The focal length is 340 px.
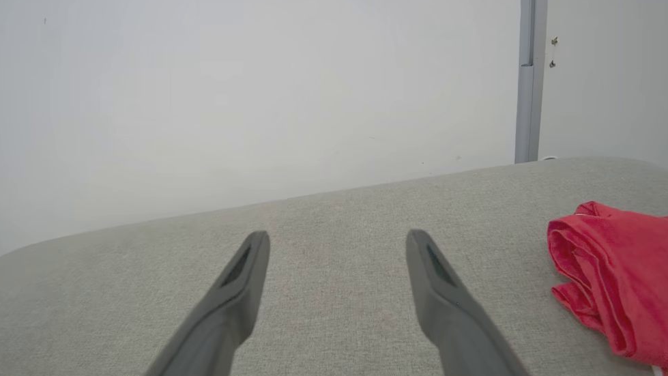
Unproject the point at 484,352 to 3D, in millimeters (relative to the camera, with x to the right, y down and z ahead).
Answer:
(28, 31, 64)

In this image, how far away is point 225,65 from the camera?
58.3 centimetres

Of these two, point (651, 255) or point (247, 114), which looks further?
point (247, 114)

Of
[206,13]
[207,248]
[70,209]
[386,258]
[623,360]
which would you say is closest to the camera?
[623,360]

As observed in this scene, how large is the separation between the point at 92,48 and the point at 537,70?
2.533 feet

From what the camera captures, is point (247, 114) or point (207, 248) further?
point (247, 114)

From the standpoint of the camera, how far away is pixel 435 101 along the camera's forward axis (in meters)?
0.603

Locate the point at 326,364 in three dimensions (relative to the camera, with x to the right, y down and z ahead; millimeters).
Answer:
(-5, 124, 240)

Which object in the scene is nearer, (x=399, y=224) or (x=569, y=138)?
(x=399, y=224)

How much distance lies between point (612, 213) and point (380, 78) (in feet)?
1.319

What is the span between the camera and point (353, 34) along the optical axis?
556mm

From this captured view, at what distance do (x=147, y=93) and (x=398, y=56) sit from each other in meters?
0.456

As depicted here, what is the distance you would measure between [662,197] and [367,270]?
313mm

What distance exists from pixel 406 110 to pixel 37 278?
24.30 inches

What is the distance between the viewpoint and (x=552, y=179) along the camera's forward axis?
40.6 centimetres

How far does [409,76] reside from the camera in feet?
1.916

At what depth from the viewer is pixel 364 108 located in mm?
612

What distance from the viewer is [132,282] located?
0.373 metres

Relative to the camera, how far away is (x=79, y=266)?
442 millimetres

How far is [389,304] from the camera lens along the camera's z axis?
0.899ft

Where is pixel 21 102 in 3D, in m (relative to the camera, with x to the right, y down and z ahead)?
(-0.600, -0.165, 0.619)

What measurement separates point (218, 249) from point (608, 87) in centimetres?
69.3

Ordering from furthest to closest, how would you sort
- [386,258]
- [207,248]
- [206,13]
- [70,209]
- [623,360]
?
[70,209] → [206,13] → [207,248] → [386,258] → [623,360]
